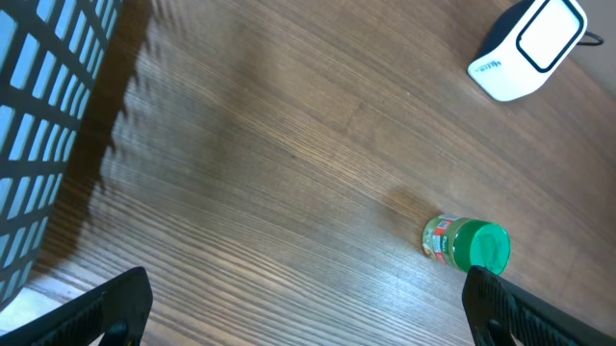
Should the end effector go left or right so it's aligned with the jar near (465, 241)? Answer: right
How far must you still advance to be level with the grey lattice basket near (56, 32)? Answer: 11.7 cm
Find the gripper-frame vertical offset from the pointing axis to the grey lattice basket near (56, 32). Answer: up: 6.7 cm
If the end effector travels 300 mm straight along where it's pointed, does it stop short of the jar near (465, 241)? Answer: no
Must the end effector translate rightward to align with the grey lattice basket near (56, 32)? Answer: no
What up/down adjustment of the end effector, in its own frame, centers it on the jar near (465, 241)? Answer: down: 15.3 cm
